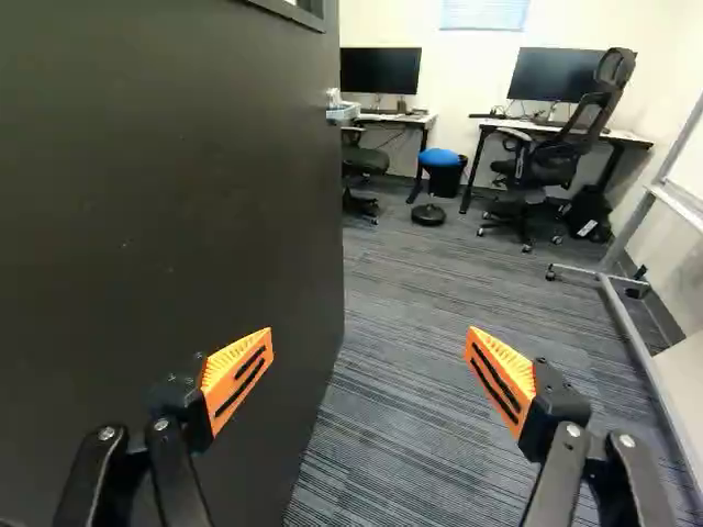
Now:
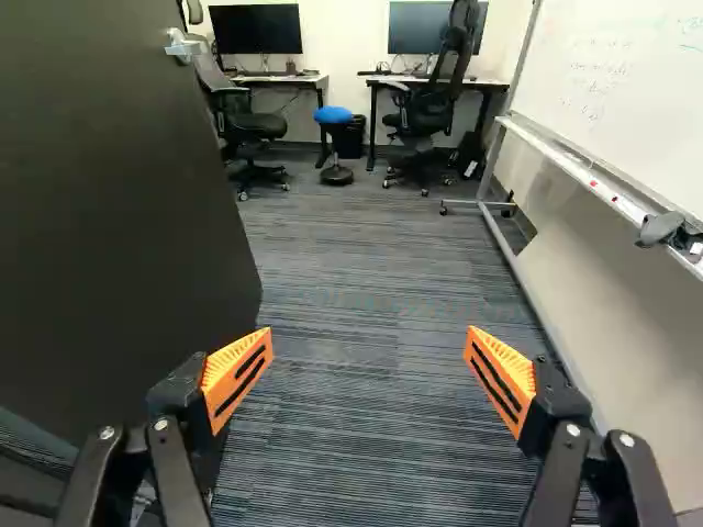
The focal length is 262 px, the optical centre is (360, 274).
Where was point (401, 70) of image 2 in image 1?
[518, 115]
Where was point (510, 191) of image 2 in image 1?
[641, 266]
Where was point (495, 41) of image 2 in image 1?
[633, 94]
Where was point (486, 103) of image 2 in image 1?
[616, 157]
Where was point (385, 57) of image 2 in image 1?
[501, 101]
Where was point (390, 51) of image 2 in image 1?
[510, 96]
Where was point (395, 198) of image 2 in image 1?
[492, 250]
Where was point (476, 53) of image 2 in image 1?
[612, 103]
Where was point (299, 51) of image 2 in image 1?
[413, 91]
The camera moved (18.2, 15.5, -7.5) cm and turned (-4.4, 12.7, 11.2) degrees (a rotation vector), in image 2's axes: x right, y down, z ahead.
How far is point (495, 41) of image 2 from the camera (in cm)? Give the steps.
Match in image 1: (633, 94)
Lens distortion: too large to triangulate
Estimated depth: about 239.9 cm
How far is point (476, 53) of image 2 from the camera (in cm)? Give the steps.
Match in image 1: (612, 103)
Lens distortion: too large to triangulate
Estimated depth: about 238.1 cm
